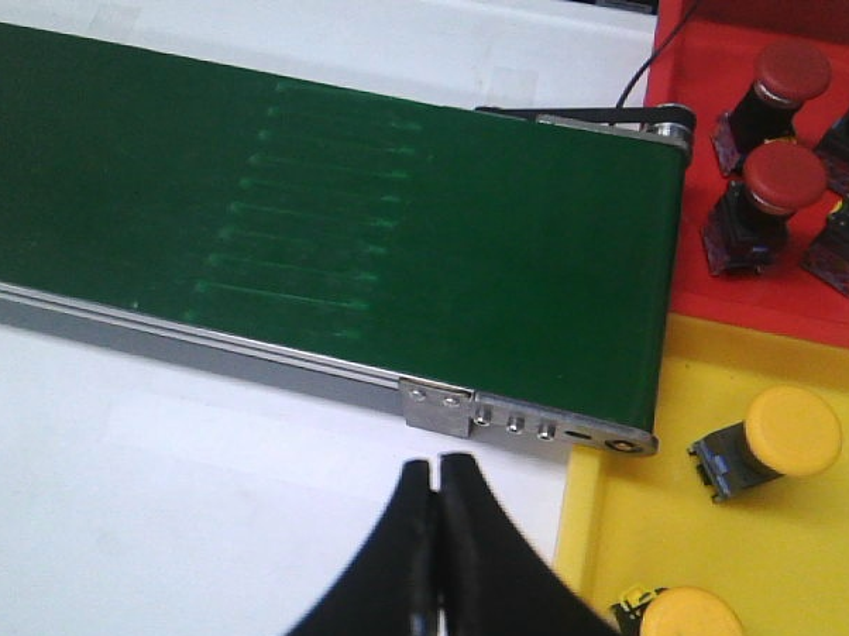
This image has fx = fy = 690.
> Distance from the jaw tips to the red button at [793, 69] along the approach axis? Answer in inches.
Still 11.3 inches.
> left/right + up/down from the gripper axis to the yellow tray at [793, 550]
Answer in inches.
The sideways and vertical offset from the gripper's axis to the yellow tray at [793, 550] is 6.7 inches right and 5.9 inches down.
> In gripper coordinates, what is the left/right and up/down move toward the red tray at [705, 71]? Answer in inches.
The alignment correction needed for the red tray at [705, 71] in gripper coordinates is 6.8 inches right and 2.5 inches up.
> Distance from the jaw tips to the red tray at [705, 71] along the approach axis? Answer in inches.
Still 15.4 inches.
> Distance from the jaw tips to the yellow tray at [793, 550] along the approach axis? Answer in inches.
Still 7.1 inches.
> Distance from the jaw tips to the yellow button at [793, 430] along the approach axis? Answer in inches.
Still 6.0 inches.
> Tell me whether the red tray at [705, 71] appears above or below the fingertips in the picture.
In the picture, the red tray at [705, 71] is above the fingertips.
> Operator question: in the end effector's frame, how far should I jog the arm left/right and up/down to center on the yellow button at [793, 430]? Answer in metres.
The alignment correction needed for the yellow button at [793, 430] in the gripper frame is 0.142 metres right and 0.070 metres down.
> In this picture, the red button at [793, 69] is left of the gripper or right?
For the red button at [793, 69], it's right.
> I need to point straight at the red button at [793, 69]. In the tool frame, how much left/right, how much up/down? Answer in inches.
Aligning the claw with the red button at [793, 69] in the gripper's own frame takes 7.1 inches right and 2.6 inches up.
